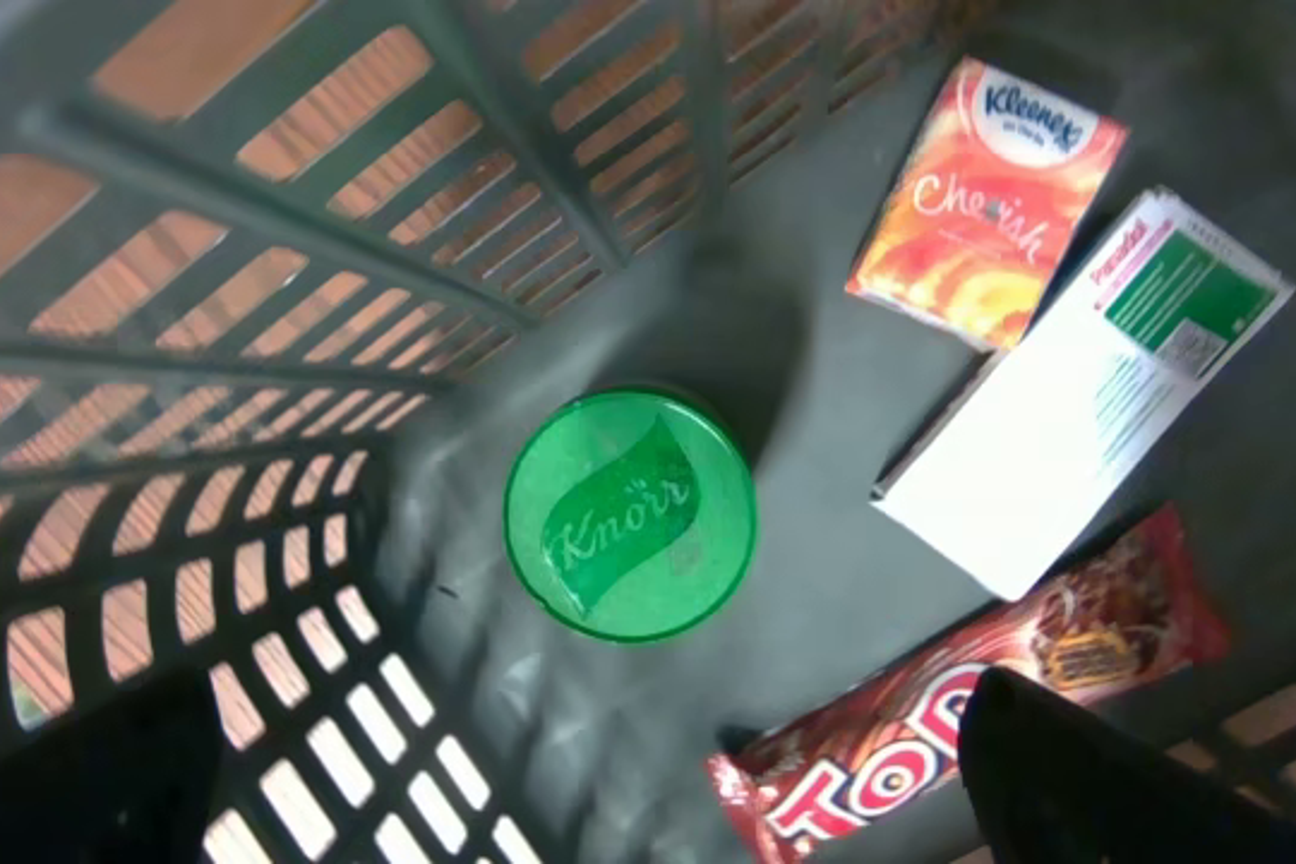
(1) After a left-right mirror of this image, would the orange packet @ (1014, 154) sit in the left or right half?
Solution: Left.
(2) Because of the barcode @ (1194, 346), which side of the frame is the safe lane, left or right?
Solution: Left.
